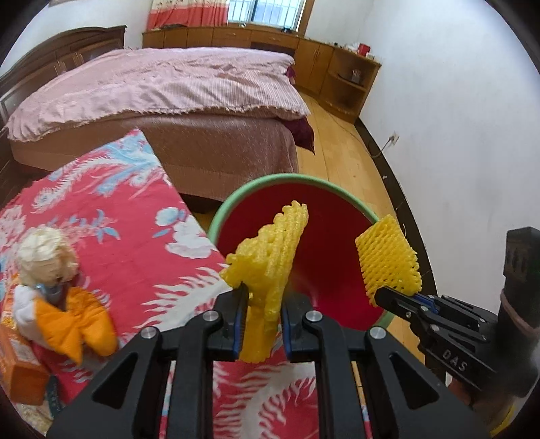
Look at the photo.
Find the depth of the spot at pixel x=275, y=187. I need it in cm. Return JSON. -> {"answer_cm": 29.2}
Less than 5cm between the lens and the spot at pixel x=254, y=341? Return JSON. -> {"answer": false}
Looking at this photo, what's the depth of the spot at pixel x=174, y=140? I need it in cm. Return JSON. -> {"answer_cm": 57.5}
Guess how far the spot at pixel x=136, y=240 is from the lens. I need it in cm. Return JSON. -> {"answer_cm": 17.0}
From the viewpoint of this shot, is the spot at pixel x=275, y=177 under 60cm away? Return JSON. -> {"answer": true}
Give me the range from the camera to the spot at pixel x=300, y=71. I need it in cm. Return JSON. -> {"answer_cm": 211.7}
